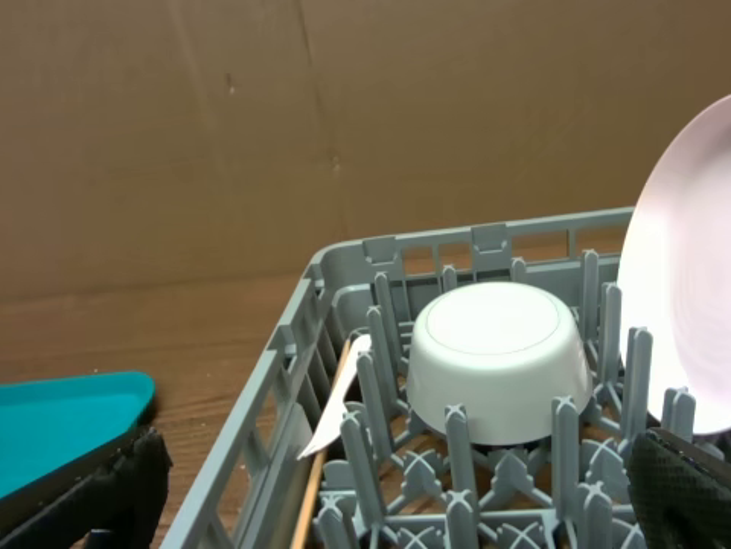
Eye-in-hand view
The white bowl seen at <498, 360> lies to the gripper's right.
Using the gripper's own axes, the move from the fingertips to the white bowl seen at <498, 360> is 5.3 cm right, 8.2 cm down and 15.1 cm forward.
